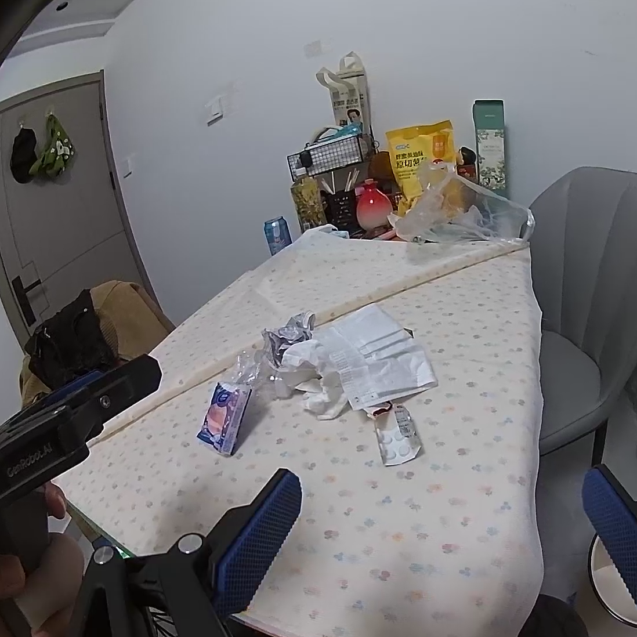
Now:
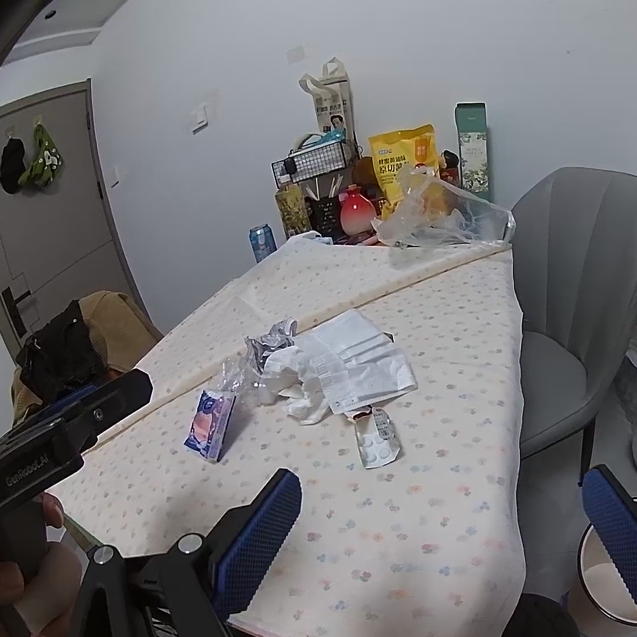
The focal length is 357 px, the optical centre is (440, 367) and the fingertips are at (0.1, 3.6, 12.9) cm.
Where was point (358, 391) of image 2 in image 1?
[378, 387]
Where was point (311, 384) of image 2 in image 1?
[330, 379]
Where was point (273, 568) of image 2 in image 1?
[280, 567]
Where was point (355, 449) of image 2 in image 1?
[374, 446]
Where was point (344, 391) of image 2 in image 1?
[364, 387]
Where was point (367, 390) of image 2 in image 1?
[387, 386]
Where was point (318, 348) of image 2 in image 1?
[338, 343]
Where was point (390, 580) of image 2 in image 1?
[410, 580]
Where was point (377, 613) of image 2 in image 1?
[396, 613]
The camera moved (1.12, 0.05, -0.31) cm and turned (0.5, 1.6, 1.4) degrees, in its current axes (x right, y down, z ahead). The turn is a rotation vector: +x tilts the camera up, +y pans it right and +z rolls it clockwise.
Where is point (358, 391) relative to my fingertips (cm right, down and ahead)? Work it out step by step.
In image 1: (378, 387)
Lens distortion: too large to triangulate
Depth by eye ~ 33.2 cm
Right of the camera ~ -7.8 cm
Down from the camera ~ 2.3 cm
From the fingertips = (right, down, depth) - fingertips = (-7.8, 2.3, 33.2) - (0.1, 3.6, 12.9) = (-7.9, -1.3, 20.3) cm
Would the fingertips close on that exact spot? no
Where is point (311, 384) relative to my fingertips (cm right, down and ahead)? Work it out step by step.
In image 1: (330, 379)
Lens distortion: small
Without the rotation = (330, 379) rotated by (-0.5, -1.6, -1.4) degrees = (319, 385)
Disparity in x = 319 - 311 = 8 px, too small to triangulate
Depth by eye ~ 31.7 cm
Right of the camera ~ -12.0 cm
Down from the camera ~ 1.6 cm
From the fingertips = (right, down, depth) - fingertips = (-12.0, 1.6, 31.7) - (0.1, 3.6, 12.9) = (-12.1, -2.0, 18.8) cm
Would the fingertips close on that exact spot? no
